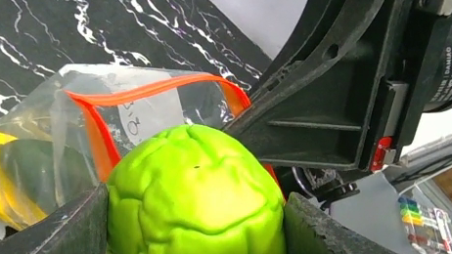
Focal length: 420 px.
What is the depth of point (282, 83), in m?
0.211
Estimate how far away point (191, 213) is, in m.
0.122
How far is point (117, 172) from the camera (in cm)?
14.3
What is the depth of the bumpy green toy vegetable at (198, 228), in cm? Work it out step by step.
Real span ≈ 5.5 cm
Opposite edges: (107, 233), (281, 224)
Span in the image = √((281 - 107)² + (233 - 224)²) = 174 px
Depth = focal length × real span / span in the image = 420 × 5.5 / 174 = 13.3 cm
